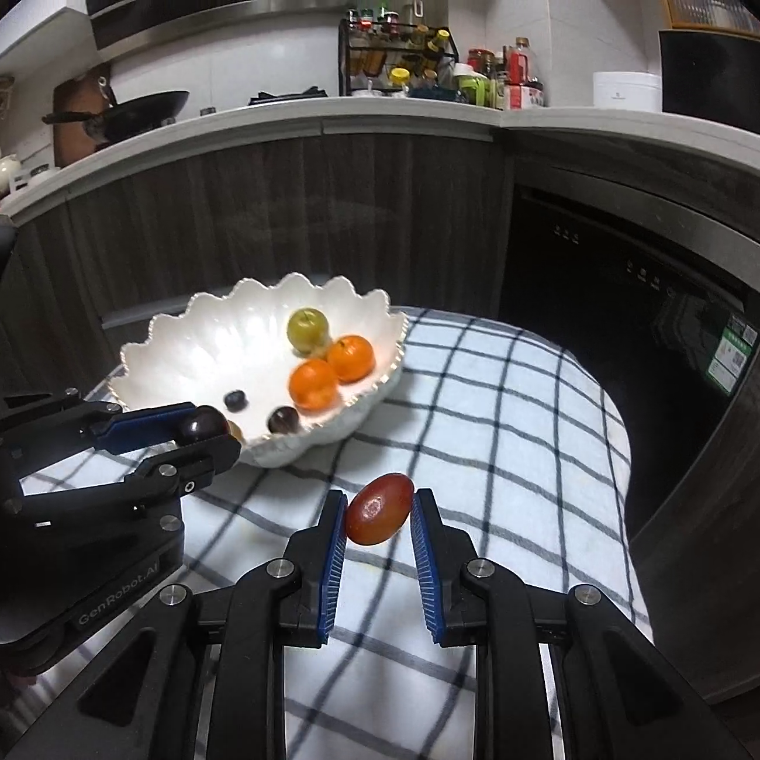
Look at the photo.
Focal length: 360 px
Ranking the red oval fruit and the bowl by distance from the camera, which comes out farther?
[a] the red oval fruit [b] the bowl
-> [b] the bowl
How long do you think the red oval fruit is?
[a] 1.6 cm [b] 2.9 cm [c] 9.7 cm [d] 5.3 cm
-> [b] 2.9 cm
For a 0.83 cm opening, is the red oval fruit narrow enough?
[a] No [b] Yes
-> [a] No
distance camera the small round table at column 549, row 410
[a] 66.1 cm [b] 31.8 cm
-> [b] 31.8 cm
